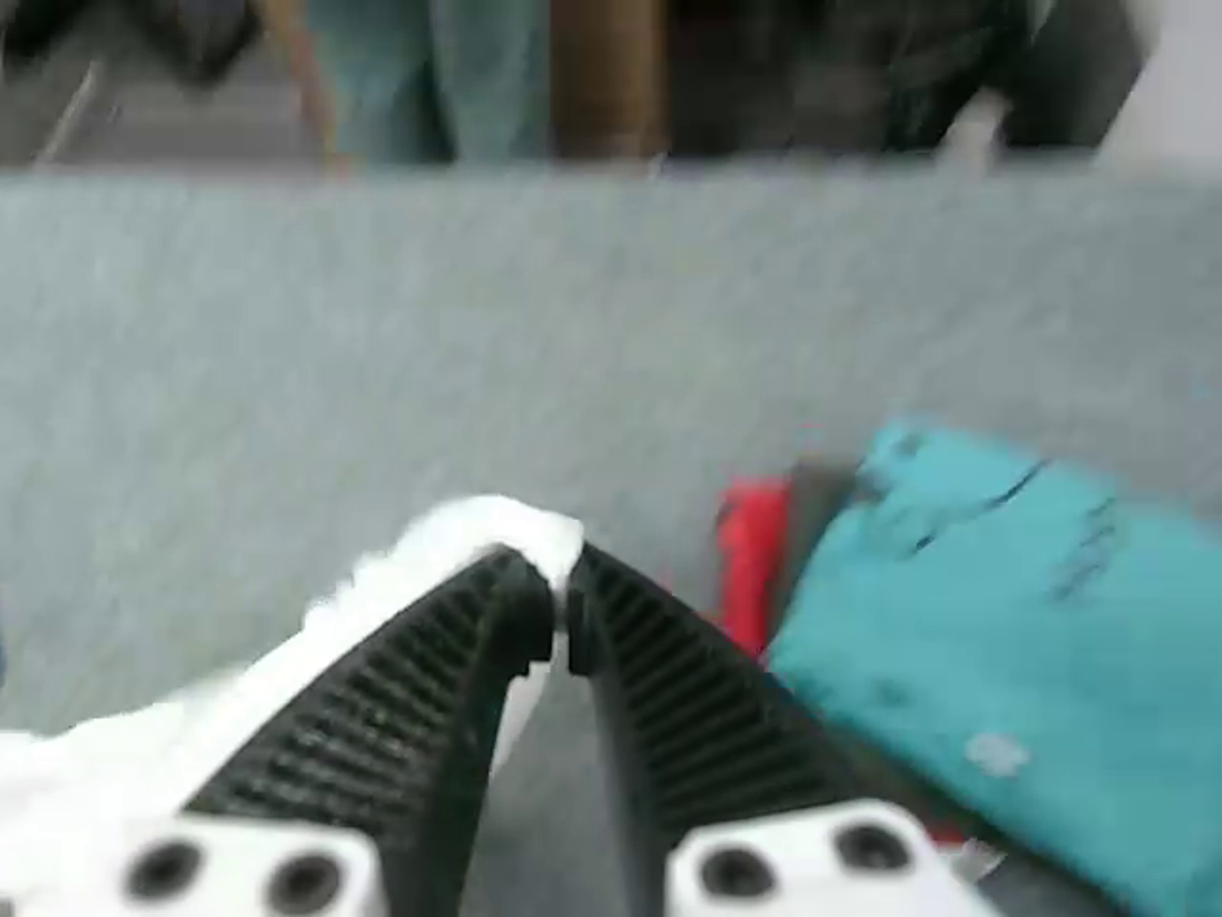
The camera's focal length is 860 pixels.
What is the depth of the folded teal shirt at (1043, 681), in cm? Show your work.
Actual size ≈ 13.3 cm
Edge pixels: (973, 808), (1144, 503)
Size in the image = √((1144 − 973)² + (808 − 503)²) = 350 px
Distance from the camera = focal length × actual size ÷ size in the image = 860 × 13.3 ÷ 350 = 32.7 cm
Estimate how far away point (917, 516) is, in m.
0.35
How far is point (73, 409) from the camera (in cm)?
49.6
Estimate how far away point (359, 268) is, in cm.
51.7
